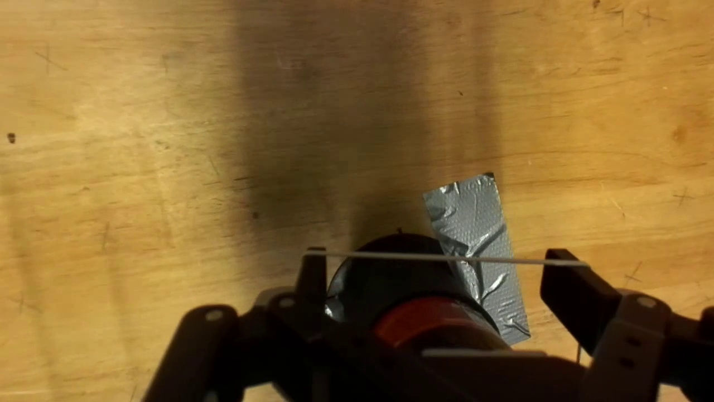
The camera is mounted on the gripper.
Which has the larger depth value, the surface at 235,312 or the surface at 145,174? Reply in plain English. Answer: The surface at 145,174 lies farther out.
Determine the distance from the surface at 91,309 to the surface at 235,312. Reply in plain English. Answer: Straight line: 20.0 cm.
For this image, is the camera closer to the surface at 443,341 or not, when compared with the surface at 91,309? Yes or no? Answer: Yes.
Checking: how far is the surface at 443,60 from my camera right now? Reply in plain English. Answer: That's 25.1 cm.
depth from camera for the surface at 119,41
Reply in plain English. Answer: It's 23.2 cm away.
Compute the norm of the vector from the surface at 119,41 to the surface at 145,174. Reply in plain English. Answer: It's about 7.6 cm.
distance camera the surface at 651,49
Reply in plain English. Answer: Somewhere near 26.3 cm.
